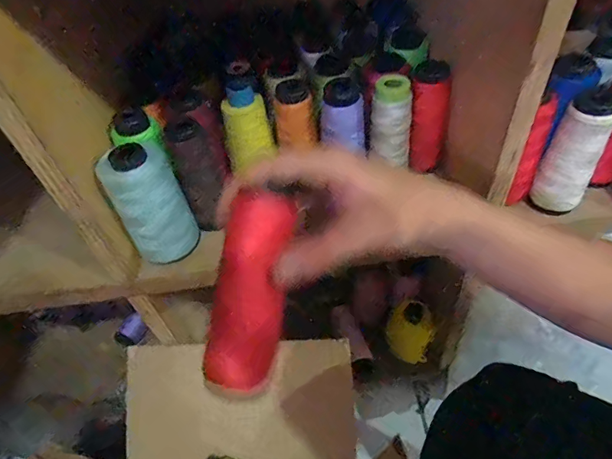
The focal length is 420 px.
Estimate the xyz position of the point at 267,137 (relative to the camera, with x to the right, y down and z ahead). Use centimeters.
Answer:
(-3.8, -9.1, 40.7)

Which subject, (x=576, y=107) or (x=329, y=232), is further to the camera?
(x=576, y=107)

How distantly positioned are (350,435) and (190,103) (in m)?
0.349

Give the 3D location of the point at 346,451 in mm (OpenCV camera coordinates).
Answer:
(39, 210, 394)

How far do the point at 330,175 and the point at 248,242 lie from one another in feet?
0.201

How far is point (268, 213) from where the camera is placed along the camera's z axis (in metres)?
0.211

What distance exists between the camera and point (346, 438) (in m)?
0.396

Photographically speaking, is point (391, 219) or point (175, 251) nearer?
point (391, 219)

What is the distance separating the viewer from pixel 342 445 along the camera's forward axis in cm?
39.6

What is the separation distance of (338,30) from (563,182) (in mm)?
250

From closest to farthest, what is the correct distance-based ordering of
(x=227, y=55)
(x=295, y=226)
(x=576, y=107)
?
1. (x=295, y=226)
2. (x=576, y=107)
3. (x=227, y=55)

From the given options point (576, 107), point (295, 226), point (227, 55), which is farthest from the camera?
point (227, 55)

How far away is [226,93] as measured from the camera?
391 mm

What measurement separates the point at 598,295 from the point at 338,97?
25.1 cm

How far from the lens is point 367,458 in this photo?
1.274 feet

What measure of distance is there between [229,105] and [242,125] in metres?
0.022

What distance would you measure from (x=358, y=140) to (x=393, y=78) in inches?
2.43

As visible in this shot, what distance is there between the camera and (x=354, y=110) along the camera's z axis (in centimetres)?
37.2

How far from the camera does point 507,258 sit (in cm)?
28.2

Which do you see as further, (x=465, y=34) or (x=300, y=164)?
(x=465, y=34)

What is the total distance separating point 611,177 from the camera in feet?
1.310

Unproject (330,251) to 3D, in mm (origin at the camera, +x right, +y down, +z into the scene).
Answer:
(13, 11, 217)

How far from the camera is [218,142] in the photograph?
400 mm
